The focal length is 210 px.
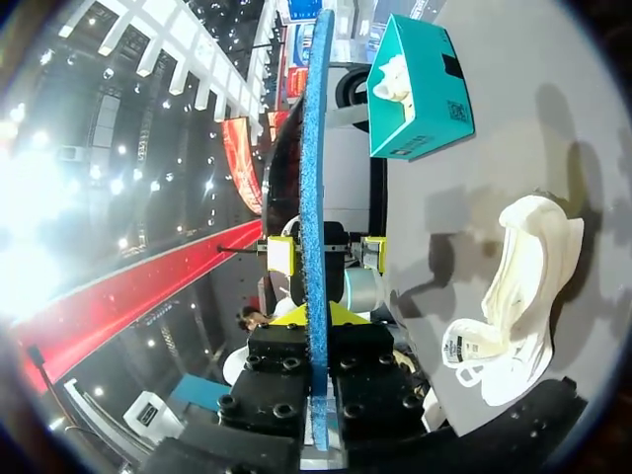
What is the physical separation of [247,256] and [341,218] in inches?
172.14

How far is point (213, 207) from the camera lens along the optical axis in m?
5.888

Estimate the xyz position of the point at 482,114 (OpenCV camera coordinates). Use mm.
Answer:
(299, -210, 258)

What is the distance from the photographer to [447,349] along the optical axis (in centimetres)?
16.3

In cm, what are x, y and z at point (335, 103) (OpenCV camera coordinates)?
(18.9, -163.5, 240.4)

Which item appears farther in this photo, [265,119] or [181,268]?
[265,119]

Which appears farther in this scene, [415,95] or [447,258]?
[447,258]

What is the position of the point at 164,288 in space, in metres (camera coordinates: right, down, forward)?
(-4.006, 1.566, 4.106)

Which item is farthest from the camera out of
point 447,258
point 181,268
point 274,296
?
point 181,268

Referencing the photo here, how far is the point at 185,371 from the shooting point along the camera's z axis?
3981 mm

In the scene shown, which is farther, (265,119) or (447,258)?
(265,119)

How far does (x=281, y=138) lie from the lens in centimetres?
244.2

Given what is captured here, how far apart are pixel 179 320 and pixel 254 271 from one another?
2.763m

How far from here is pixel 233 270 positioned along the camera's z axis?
19.353 feet

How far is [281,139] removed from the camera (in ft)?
8.022

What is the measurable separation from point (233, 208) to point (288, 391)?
659.2cm

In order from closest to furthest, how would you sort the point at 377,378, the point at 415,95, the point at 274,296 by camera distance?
the point at 377,378 < the point at 415,95 < the point at 274,296

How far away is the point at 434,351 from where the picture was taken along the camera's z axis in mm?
418

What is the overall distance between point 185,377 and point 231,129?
640.8cm

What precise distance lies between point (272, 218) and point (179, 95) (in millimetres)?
4923

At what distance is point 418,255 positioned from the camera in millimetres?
603

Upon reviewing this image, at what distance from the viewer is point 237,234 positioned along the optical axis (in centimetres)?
625.3

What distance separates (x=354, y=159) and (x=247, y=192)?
14.317 feet
